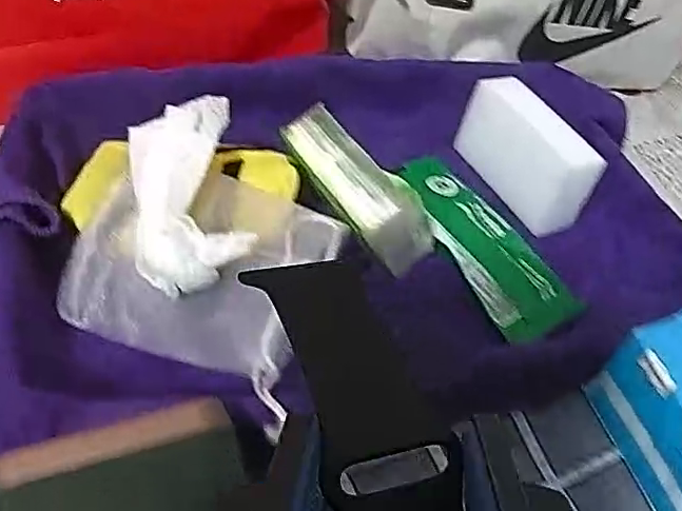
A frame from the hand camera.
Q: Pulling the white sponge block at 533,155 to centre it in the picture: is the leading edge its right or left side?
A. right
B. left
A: B
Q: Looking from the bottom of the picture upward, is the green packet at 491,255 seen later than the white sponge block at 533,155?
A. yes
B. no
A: B
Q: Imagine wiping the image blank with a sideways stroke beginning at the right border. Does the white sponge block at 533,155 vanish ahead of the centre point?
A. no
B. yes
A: B
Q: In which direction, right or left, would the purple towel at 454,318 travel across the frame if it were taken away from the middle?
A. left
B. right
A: B
